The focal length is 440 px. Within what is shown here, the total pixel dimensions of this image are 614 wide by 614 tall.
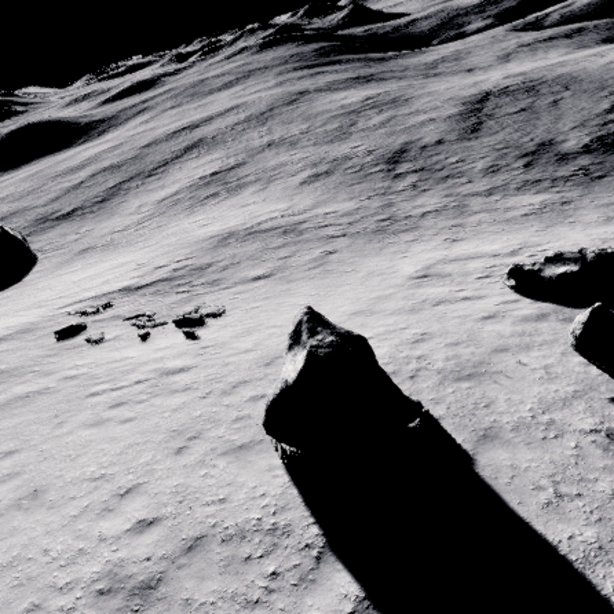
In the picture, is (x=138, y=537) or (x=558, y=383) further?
(x=558, y=383)

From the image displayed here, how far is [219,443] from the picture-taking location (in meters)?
9.29

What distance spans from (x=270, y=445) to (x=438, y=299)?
10.1 meters

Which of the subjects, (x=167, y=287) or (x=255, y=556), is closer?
(x=255, y=556)

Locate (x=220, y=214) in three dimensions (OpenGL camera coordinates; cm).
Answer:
(-771, 809, -3948)

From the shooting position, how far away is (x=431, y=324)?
14551 millimetres

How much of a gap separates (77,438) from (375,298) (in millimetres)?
11693

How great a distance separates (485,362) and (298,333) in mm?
5617

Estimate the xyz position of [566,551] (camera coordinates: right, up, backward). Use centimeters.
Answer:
(370, -351, -625)

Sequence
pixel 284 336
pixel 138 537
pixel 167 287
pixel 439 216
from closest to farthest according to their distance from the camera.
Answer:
1. pixel 138 537
2. pixel 284 336
3. pixel 167 287
4. pixel 439 216

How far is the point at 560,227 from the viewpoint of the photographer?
24625mm

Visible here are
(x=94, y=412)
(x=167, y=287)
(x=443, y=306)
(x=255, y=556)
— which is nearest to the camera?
(x=255, y=556)

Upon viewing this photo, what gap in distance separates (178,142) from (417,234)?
65118 mm

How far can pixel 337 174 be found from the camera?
4203cm

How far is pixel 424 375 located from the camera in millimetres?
11247

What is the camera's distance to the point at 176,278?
82.1 ft

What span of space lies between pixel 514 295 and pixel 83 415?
14725 mm

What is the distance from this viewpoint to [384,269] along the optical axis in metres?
21.2

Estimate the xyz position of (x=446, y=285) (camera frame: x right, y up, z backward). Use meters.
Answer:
(5.56, 0.78, -18.25)

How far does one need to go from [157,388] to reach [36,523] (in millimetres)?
4792

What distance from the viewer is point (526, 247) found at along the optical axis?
72.8ft

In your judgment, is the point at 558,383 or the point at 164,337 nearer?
the point at 558,383

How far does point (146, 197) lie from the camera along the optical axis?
187ft
